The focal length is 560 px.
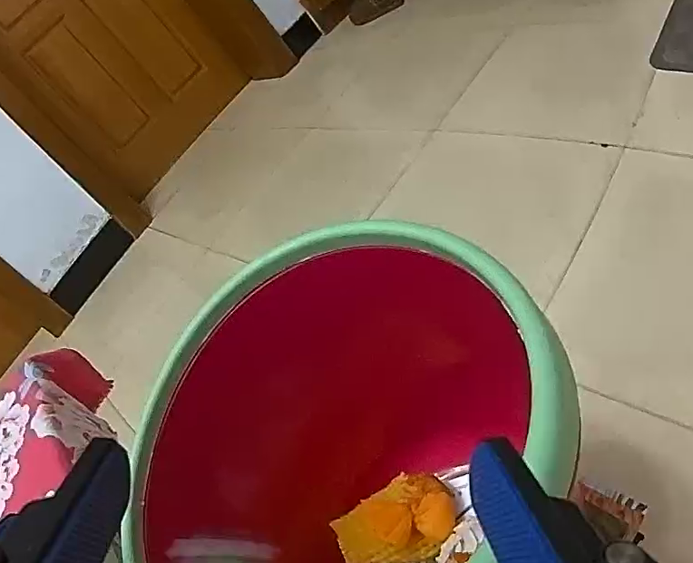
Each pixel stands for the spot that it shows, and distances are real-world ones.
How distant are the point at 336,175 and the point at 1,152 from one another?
108.1 cm

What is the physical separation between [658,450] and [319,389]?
509mm

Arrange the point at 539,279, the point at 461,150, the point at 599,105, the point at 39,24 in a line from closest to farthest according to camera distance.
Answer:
the point at 539,279 → the point at 599,105 → the point at 461,150 → the point at 39,24

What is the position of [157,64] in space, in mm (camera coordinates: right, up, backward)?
(-739, 875, -2016)

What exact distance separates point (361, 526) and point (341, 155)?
3.972 feet

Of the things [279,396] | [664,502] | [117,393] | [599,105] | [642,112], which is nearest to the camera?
[279,396]

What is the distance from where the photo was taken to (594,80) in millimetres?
1133

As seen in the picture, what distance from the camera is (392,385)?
1.240 feet

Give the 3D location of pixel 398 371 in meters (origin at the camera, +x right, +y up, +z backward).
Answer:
(0.035, -0.060, -0.368)

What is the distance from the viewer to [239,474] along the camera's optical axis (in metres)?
0.347

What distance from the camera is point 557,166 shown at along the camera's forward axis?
1.033m

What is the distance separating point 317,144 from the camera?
160.6cm

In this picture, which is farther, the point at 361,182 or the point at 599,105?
the point at 361,182

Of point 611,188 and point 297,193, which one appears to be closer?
point 611,188

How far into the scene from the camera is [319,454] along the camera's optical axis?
1.283 feet

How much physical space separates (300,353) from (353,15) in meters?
2.071

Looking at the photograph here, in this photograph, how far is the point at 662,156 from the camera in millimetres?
899

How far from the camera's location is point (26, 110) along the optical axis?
5.013 feet

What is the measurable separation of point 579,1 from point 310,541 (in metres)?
1.595

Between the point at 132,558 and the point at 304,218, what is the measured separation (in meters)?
1.182

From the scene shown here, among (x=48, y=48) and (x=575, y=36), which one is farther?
(x=48, y=48)

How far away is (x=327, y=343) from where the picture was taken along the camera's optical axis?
0.353 m

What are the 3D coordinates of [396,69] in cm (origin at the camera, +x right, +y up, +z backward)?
(16.7, 66.7, -166.4)
